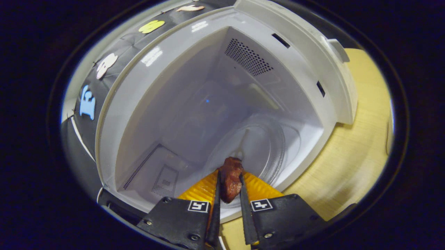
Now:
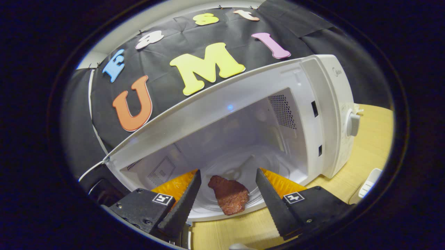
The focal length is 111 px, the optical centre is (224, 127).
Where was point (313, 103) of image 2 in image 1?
[275, 35]
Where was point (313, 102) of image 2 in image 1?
[274, 34]
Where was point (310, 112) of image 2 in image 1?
[277, 42]
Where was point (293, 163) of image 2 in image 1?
[297, 118]
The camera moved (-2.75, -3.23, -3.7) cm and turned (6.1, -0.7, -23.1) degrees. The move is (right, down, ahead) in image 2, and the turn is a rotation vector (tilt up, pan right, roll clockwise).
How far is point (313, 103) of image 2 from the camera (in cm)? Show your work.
Match in image 1: (275, 35)
Lens distortion: too large to triangulate
Depth ≈ 9.9 cm
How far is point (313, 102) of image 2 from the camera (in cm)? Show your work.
Match in image 1: (274, 34)
Lens distortion: too large to triangulate
Depth ≈ 9.8 cm
